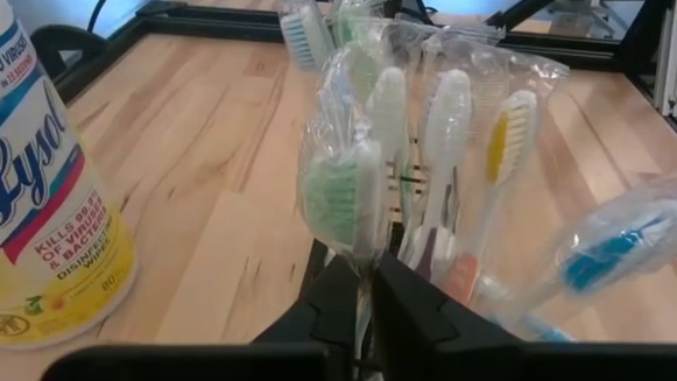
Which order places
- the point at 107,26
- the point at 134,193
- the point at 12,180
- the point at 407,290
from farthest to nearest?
the point at 107,26, the point at 134,193, the point at 12,180, the point at 407,290

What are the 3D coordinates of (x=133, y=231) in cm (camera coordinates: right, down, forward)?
(-17.3, 3.4, 31.1)

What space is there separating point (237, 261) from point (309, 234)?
63 millimetres

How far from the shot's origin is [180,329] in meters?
0.25

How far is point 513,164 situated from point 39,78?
0.21 m

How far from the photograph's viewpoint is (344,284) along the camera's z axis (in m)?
0.08

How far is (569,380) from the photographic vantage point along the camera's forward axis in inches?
1.41

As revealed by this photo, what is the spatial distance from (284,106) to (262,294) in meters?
0.25

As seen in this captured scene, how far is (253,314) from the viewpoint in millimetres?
264

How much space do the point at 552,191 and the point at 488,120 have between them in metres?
0.30

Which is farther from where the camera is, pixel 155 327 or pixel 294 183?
pixel 294 183

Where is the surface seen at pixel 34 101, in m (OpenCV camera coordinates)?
(-0.143, -0.042, 0.173)

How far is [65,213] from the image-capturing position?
199 mm

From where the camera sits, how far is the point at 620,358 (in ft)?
0.12

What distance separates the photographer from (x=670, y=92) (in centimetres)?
48.2

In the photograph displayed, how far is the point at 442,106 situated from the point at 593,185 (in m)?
0.34

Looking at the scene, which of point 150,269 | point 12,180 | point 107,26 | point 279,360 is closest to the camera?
point 279,360

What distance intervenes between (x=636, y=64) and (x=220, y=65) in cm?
58.4

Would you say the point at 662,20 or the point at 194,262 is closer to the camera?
the point at 194,262

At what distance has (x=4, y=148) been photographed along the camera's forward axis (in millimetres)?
160

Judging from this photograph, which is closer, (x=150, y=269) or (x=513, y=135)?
(x=513, y=135)

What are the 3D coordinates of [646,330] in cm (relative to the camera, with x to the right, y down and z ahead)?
(22.0, 10.0, 27.0)

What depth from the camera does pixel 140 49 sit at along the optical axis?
0.55m
